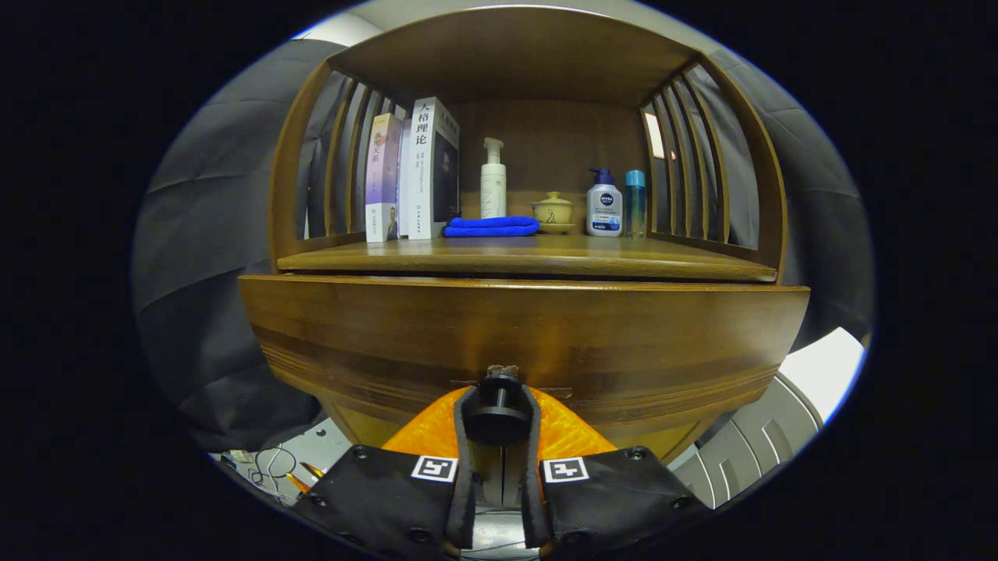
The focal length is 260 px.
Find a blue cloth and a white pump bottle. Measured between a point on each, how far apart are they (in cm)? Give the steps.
Blue cloth: at (507, 227), depth ≈ 35.2 cm
White pump bottle: at (493, 170), depth ≈ 37.6 cm
Offset across the image ≈ 12.6 cm
Depth offset = 37.6 − 35.2 = 2.4 cm
Straight-line distance = √(offset across the image² + depth offset²) = √(12.6² + 2.4²) = 12.8 cm
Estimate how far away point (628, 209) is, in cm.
39.1
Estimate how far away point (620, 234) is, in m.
0.403
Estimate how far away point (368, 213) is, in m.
0.315
